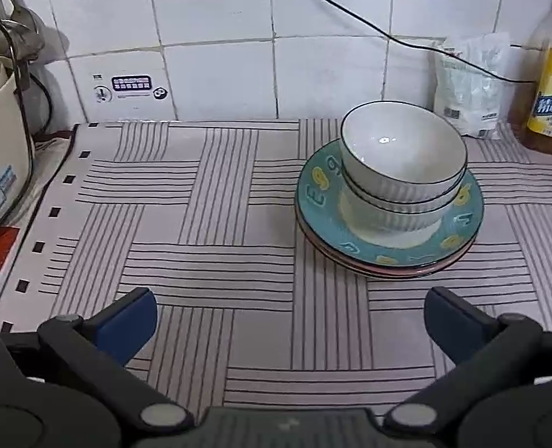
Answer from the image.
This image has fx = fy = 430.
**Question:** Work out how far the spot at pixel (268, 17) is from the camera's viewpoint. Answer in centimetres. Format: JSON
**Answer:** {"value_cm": 49.2}

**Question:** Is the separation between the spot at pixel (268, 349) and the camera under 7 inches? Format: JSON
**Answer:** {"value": false}

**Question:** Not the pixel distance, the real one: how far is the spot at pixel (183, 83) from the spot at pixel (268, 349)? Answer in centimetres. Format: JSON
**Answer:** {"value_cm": 38.6}

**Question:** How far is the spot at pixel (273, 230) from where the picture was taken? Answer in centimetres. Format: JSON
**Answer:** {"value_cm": 46.7}

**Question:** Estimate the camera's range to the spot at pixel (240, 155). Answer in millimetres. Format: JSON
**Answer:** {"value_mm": 554}

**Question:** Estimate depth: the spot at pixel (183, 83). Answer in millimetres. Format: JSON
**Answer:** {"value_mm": 568}

